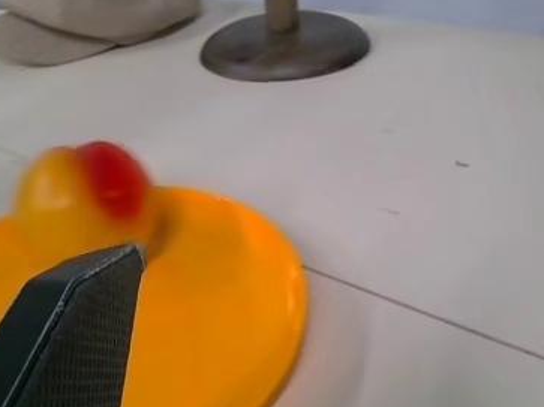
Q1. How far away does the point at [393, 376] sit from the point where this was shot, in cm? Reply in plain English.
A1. About 24.1 centimetres from the camera.

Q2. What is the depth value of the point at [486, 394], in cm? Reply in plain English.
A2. Roughly 22.9 centimetres.

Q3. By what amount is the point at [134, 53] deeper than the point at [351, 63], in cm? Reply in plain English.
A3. Roughly 9.0 centimetres.

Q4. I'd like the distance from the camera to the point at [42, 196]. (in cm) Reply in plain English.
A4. It's roughly 27.5 centimetres from the lens.

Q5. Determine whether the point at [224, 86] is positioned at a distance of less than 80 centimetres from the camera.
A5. Yes.

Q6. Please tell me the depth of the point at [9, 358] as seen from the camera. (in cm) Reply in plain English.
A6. That's 6.3 centimetres.

